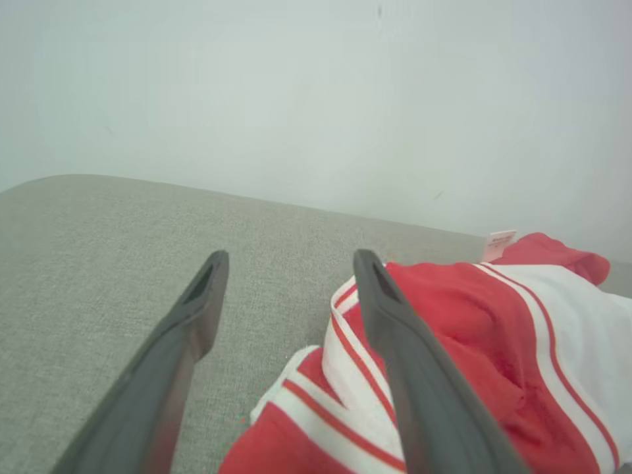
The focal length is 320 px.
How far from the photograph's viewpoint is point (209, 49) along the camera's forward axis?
473 mm

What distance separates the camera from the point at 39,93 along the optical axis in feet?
1.579

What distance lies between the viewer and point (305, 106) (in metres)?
0.517

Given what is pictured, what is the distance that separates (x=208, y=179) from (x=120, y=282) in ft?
1.201

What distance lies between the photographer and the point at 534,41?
49.2 cm

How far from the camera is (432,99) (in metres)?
0.522

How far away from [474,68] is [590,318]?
0.429 meters

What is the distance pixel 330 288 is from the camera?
26.6cm

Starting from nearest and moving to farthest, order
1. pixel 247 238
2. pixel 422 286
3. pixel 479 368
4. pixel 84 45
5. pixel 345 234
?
pixel 479 368
pixel 422 286
pixel 247 238
pixel 345 234
pixel 84 45

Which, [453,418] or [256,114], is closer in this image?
[453,418]

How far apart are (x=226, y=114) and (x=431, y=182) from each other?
0.370 meters

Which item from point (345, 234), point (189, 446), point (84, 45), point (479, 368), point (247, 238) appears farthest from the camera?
point (84, 45)

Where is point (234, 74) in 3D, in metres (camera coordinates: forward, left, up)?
(0.491, 0.126, 0.251)

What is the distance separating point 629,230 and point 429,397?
826 mm

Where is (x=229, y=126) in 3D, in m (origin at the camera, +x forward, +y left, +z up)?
(0.524, 0.142, 0.182)

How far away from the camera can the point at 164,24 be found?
0.454 meters

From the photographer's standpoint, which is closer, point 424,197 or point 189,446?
point 189,446

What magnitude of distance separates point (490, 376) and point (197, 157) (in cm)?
52.2

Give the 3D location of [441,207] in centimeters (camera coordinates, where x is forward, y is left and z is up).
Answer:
(60.8, -23.0, 5.4)

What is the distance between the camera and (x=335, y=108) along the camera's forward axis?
20.47 inches

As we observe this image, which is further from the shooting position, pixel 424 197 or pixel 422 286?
pixel 424 197

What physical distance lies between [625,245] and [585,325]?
636mm

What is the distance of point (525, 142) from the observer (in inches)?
22.02
